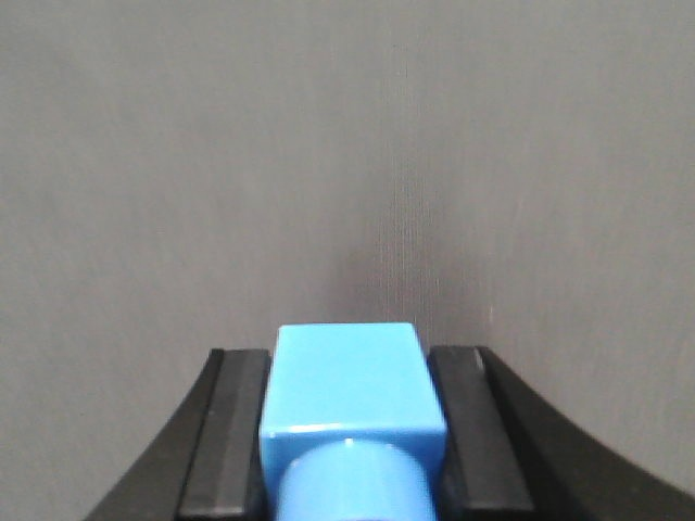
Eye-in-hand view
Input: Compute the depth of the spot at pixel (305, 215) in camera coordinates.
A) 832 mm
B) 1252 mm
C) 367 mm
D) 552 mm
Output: C) 367 mm
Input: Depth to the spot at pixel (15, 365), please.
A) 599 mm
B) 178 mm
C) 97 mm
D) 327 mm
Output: D) 327 mm
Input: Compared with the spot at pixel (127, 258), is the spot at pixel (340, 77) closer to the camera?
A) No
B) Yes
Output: A) No
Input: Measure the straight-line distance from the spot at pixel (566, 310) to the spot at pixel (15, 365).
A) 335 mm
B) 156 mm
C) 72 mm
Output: A) 335 mm
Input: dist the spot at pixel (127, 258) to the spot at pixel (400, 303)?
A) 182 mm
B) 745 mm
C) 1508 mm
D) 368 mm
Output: A) 182 mm
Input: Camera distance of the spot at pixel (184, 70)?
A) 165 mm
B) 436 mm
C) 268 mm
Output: B) 436 mm
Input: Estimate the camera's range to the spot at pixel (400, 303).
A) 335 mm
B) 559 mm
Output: A) 335 mm
